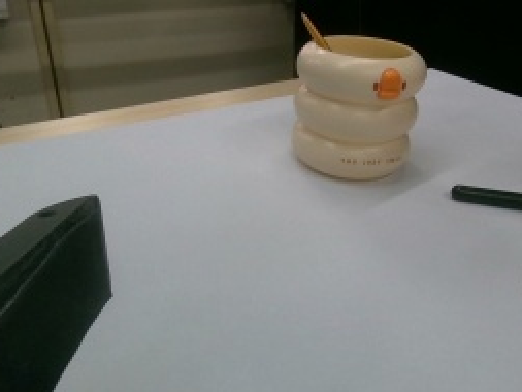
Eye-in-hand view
<question>Tell me the width of the cup in the real world.
[1] 13 mm
[2] 25 mm
[3] 96 mm
[4] 49 mm</question>
<answer>[3]</answer>
